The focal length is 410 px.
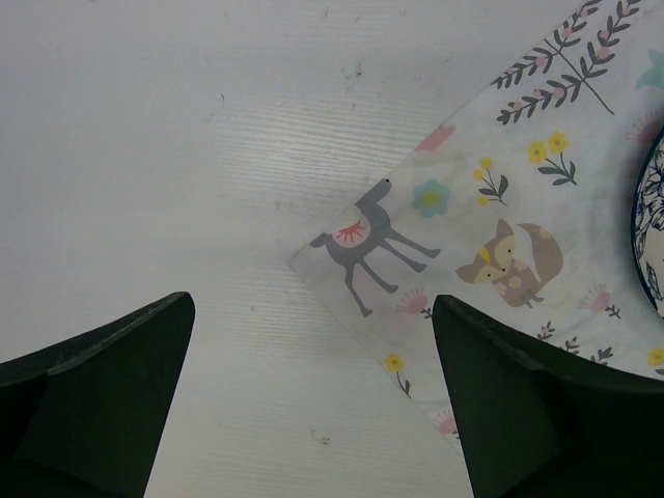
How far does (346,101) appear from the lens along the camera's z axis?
0.275 meters

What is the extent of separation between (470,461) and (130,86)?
0.304m

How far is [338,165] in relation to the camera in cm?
28.2

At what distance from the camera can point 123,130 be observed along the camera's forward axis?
288 mm

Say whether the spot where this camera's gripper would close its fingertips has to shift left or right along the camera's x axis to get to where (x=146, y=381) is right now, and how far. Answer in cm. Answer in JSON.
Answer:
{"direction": "left", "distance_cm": 4.5}

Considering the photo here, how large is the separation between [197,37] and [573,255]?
30.0 cm

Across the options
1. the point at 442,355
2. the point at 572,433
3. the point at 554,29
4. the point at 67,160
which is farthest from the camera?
the point at 67,160

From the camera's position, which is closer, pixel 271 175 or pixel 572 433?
pixel 572 433

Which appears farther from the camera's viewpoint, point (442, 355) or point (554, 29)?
point (554, 29)

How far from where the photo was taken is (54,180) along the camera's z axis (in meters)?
0.297

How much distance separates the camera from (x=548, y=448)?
0.072m

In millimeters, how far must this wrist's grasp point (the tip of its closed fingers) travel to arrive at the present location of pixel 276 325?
161

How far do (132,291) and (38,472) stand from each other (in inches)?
9.99

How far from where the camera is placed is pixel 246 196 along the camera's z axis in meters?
0.290

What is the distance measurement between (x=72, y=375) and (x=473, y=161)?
0.261 metres

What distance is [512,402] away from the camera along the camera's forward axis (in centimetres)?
8.7

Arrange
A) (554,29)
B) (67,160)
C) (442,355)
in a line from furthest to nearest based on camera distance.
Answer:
(67,160) > (554,29) > (442,355)

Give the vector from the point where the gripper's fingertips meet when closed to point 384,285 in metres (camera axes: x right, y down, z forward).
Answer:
(0.046, 0.005, 0.144)

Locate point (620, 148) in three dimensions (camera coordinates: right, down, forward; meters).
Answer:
(0.195, -0.071, 0.267)

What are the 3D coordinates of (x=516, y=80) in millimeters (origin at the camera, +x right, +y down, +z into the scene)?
(124, -116, 265)

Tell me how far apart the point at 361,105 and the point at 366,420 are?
23.2 centimetres

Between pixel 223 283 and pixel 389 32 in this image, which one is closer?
pixel 389 32

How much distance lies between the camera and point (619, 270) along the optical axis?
28.0 cm

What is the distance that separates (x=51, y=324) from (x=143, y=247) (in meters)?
0.102

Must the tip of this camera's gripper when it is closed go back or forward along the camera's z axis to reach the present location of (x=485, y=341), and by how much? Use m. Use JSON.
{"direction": "back", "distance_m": 0.049}

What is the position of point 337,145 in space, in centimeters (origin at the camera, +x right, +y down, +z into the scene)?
(0.7, -7.6, 28.0)

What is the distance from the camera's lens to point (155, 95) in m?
0.283
